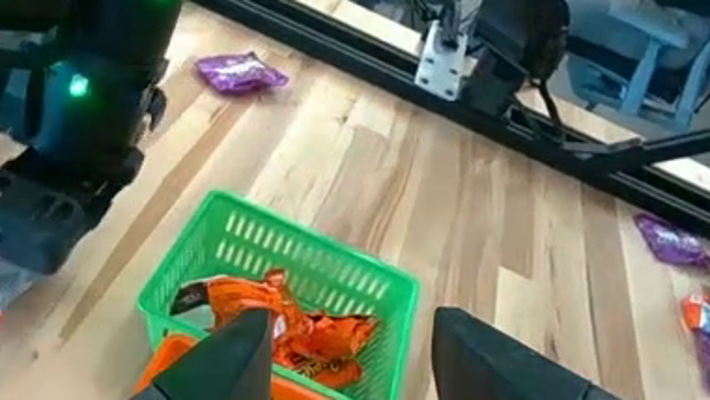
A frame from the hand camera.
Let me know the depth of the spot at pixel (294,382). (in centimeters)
Somewhere near 31.3 cm.

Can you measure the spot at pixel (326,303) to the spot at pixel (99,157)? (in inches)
The distance is about 7.5 in.

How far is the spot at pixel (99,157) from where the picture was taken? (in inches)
Maybe 11.6 in.

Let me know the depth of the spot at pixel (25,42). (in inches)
Around 10.2 in.

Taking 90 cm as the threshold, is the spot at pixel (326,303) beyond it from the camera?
No.

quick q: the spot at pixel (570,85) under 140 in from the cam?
Yes.

